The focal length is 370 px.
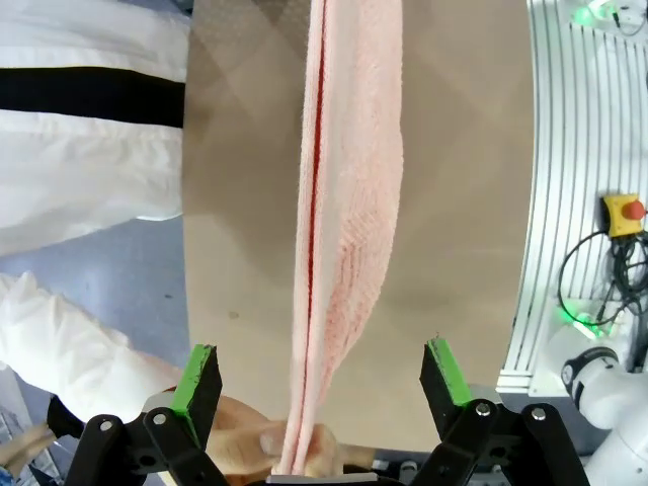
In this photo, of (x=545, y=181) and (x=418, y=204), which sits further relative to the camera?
(x=545, y=181)

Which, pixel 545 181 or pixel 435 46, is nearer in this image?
pixel 435 46

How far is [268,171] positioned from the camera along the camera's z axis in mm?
594

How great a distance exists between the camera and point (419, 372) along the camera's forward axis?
2.006 ft

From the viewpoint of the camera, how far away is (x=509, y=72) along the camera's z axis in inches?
18.98

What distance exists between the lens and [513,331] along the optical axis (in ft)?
2.288

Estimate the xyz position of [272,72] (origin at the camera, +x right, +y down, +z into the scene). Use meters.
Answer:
(-0.083, -0.293, 0.559)

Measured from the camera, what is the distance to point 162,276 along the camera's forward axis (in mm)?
1718

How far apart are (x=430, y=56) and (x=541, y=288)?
19.83 inches

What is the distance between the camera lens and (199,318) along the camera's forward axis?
67.8 centimetres

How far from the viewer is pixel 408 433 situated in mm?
641

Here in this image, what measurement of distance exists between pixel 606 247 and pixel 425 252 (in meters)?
0.444

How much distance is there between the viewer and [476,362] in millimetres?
588

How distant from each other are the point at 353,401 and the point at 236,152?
1.631ft

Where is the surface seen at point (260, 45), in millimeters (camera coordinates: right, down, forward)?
(-106, -346, 553)

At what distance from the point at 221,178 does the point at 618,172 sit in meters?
0.798

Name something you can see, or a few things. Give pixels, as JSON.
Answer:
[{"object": "towel", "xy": [344, 203]}]
